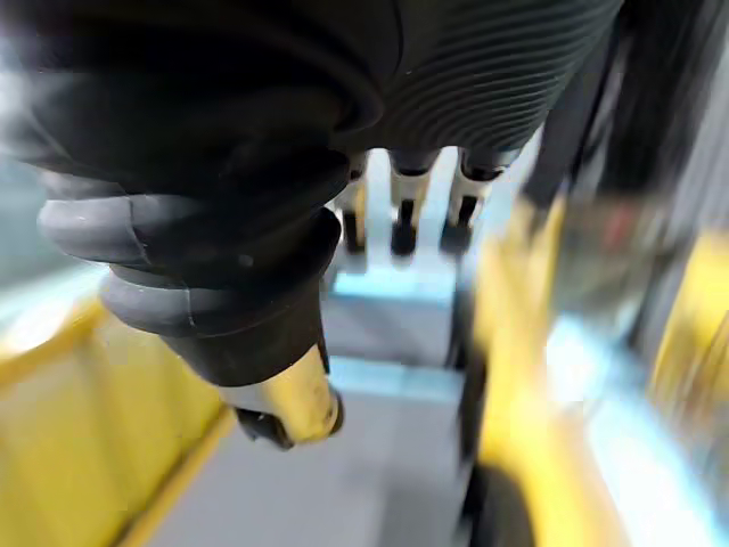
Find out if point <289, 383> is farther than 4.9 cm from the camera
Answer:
yes
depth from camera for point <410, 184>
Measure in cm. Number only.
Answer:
14.1
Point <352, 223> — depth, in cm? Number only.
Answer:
15.4
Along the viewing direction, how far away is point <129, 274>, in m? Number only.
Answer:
0.071
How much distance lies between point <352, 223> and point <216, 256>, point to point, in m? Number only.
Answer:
0.097
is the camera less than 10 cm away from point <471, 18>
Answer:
yes
